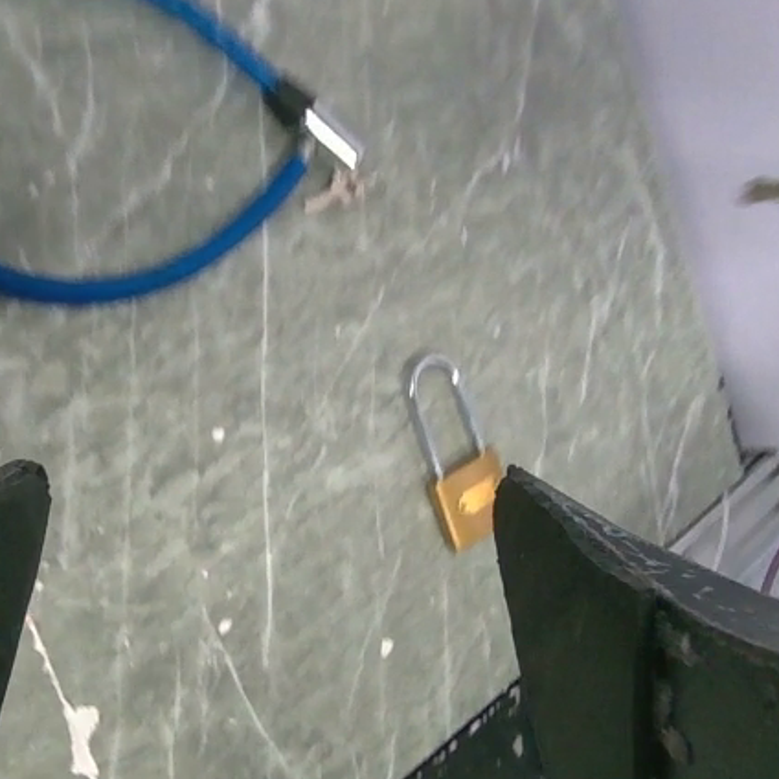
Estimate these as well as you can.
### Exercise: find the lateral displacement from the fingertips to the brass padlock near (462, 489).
10.2 cm right, more or less.

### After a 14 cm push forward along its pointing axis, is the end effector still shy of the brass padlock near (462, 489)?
Yes.

